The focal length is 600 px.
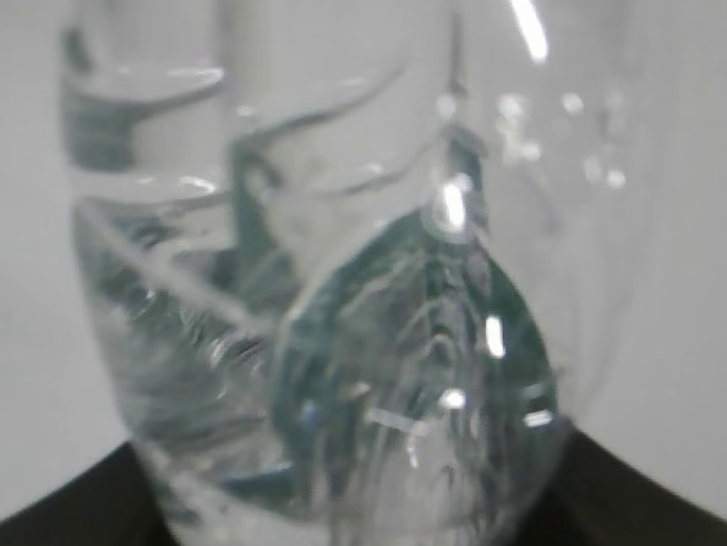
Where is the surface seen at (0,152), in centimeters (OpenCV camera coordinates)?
(-21.8, -7.2, 35.8)

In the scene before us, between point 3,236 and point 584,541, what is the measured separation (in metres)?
0.380

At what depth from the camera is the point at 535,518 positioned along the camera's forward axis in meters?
0.076

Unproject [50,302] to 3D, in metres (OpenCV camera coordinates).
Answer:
(-0.182, 0.017, 0.350)

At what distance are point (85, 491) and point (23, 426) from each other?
1.071 ft

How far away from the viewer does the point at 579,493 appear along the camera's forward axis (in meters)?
0.071

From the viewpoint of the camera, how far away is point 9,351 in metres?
0.353

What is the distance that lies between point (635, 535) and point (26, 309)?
1.202 feet

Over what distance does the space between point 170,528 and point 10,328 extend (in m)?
0.336

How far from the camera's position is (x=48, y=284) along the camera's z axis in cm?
35.2

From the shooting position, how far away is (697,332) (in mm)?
325

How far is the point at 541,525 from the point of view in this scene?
0.074 metres

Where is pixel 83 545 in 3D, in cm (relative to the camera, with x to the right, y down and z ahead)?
(-2.8, 2.7, 6.1)

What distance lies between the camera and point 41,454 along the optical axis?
13.72 inches

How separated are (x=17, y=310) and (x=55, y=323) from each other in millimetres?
26

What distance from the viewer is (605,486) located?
0.241ft

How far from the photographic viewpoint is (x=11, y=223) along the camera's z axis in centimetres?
35.7
